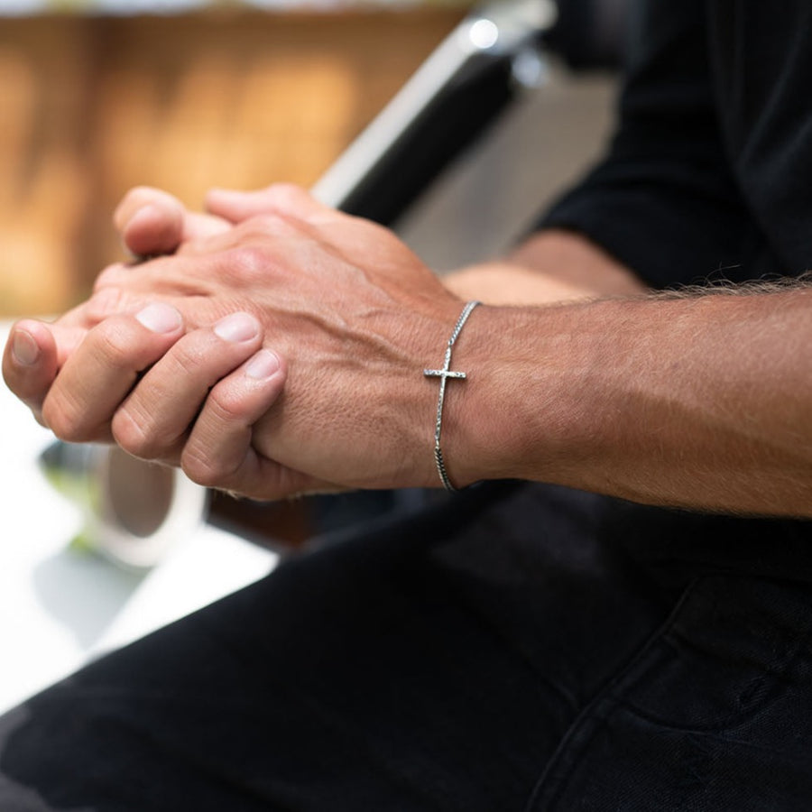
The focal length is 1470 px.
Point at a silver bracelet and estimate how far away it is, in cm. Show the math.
Position in the image: (441, 397)
Edges: (443, 485), (470, 301)
Size in the image = √((470 - 443)² + (485 - 301)²) = 186 px
Physical size ≈ 6.3 cm
Depth = focal length · physical size / size in the image = 1470 · 6.3 / 186 = 49.8 cm
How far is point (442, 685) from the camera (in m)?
0.524
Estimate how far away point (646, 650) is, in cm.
50.5
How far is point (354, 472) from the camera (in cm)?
51.0
